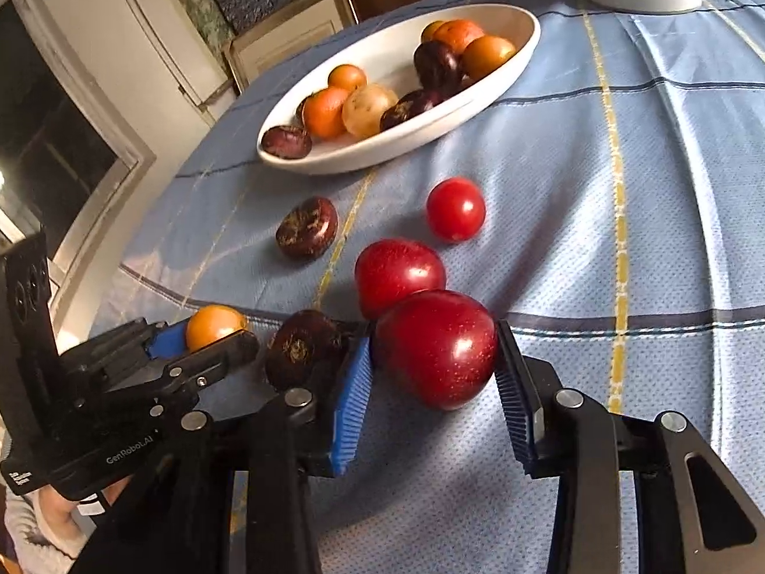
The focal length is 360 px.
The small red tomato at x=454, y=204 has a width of 2.8 cm.
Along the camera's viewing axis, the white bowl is 35.8 cm out.
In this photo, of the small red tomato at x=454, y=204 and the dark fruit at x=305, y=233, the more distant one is the dark fruit.
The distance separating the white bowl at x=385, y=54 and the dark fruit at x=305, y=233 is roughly 26.1 cm.
